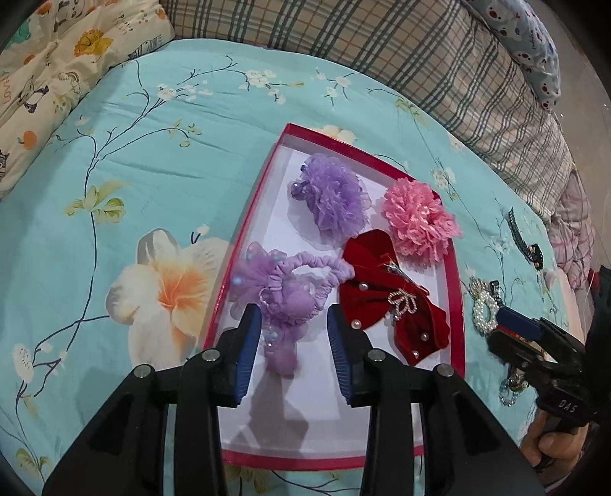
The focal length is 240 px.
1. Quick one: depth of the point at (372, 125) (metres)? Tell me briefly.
The z-distance from the camera to the point at (372, 125) is 0.295 metres.
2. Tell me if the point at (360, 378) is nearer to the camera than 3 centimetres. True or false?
false
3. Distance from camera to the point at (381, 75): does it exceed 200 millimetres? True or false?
true
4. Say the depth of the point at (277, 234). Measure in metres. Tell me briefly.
Seen from the camera, the point at (277, 234) lies at a depth of 0.189 metres.
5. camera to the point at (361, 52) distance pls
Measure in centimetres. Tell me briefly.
The point at (361, 52) sits 29.3 centimetres from the camera.
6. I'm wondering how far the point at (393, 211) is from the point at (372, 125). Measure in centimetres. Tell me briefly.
Straight-line distance, the point at (372, 125) to the point at (393, 211): 16.9 centimetres.
